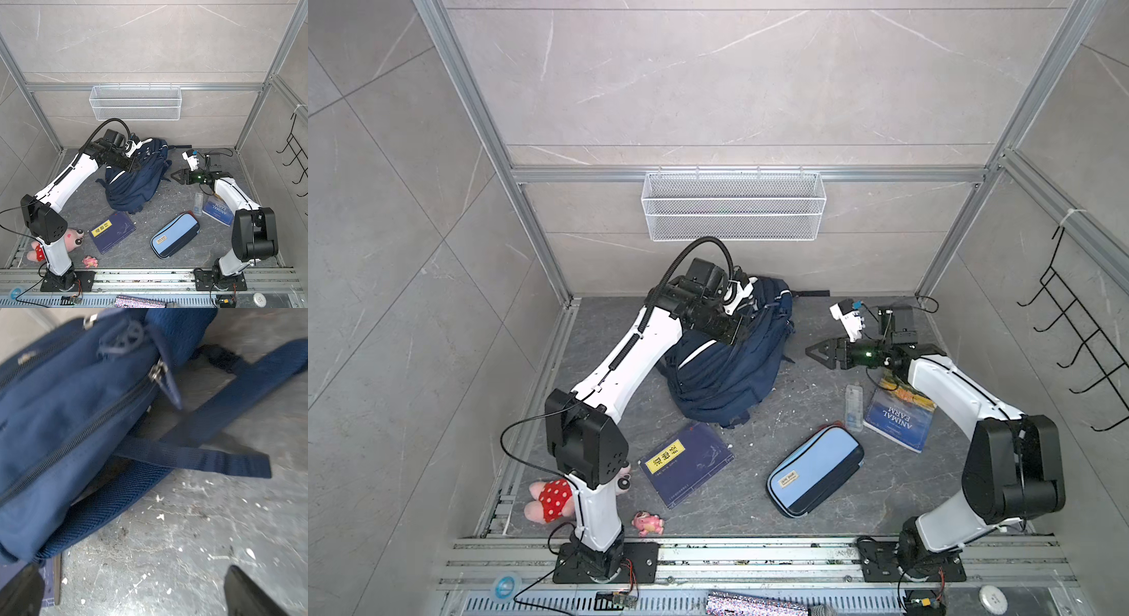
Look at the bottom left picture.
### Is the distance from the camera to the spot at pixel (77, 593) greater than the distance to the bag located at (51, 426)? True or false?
true

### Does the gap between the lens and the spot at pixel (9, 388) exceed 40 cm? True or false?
false

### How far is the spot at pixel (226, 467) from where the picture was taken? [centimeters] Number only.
27.7

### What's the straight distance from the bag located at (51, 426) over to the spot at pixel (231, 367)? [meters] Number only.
0.264

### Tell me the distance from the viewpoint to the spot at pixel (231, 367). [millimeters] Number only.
325

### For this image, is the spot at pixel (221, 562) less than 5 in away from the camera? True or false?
false

